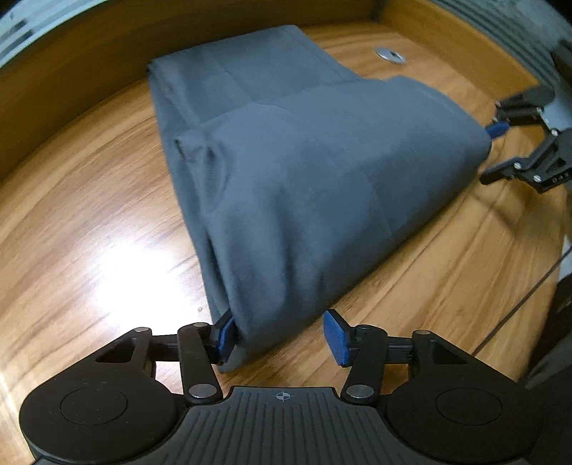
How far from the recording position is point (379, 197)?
164mm

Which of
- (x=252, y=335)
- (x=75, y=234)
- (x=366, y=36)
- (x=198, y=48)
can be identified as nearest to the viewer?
(x=252, y=335)

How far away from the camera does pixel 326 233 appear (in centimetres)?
15.4

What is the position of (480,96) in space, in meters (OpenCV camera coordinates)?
(0.391, -0.300, 0.366)

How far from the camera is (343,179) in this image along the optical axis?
0.156m

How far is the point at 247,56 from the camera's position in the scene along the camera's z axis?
0.270 metres

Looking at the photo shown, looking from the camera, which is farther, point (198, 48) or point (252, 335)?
point (198, 48)

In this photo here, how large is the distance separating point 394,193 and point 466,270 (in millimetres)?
115

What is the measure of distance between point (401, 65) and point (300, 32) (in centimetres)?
18.9

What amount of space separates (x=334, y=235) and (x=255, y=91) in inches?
7.51

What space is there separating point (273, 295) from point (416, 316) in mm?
120

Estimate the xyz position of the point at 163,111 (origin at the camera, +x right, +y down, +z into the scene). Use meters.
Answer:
(-0.125, -0.137, 0.228)

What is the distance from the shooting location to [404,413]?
49 mm

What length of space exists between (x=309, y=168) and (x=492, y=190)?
0.855 feet

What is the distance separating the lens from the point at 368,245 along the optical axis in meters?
0.170

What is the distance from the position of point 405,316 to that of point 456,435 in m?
0.157

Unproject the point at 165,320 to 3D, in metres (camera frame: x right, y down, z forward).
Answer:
(-0.084, 0.052, 0.170)

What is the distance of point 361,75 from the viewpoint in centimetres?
31.5

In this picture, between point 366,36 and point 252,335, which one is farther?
point 366,36

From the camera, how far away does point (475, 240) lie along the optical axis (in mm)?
219

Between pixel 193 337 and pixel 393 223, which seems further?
pixel 393 223

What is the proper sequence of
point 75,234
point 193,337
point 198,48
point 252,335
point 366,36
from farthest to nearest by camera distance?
1. point 366,36
2. point 198,48
3. point 75,234
4. point 252,335
5. point 193,337

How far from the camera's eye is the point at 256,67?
0.263 m
